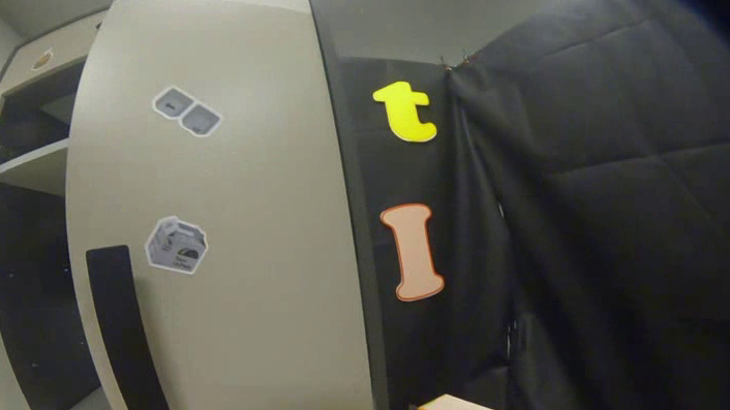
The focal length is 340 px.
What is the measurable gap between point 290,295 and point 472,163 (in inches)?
36.43

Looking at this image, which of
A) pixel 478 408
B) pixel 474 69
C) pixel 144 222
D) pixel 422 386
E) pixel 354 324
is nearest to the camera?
pixel 144 222

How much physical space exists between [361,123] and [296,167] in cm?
71.5

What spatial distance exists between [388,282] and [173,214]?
704 mm

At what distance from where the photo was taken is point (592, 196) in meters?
0.653

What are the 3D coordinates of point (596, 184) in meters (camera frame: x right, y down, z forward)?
(0.541, -0.093, 0.641)

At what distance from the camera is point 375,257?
86.7 cm

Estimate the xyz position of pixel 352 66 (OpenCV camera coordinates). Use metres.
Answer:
(-0.027, -0.546, 1.047)

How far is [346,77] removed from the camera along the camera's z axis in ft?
3.348

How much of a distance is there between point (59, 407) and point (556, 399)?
121.2 cm

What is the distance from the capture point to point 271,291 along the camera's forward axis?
263mm

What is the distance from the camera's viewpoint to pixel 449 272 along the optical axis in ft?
3.099

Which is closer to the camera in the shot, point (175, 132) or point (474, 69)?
point (175, 132)

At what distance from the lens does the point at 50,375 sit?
266 mm

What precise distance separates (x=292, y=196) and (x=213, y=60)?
7.39 inches

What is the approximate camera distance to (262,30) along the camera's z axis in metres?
0.320

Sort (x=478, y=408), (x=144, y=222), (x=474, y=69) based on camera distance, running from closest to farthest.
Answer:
(x=144, y=222), (x=478, y=408), (x=474, y=69)

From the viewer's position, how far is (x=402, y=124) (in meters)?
1.017

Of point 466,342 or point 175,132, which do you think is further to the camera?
point 466,342

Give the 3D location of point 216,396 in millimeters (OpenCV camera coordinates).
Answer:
(-125, 179, 214)

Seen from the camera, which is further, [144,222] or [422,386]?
[422,386]

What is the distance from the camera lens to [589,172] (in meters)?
0.655

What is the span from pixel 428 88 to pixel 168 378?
1177mm
